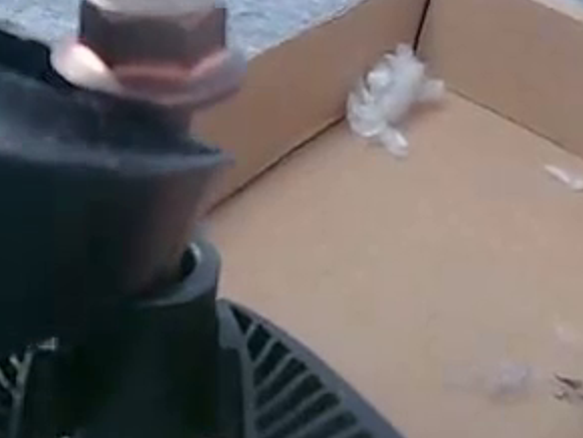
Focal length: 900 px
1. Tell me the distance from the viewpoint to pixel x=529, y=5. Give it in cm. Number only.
26.2
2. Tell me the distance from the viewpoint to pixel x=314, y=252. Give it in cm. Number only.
22.5
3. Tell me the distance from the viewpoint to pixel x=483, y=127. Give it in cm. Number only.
27.5
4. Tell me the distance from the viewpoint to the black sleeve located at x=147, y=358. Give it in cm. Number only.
10.5
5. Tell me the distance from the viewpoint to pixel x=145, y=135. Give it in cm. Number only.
8.0
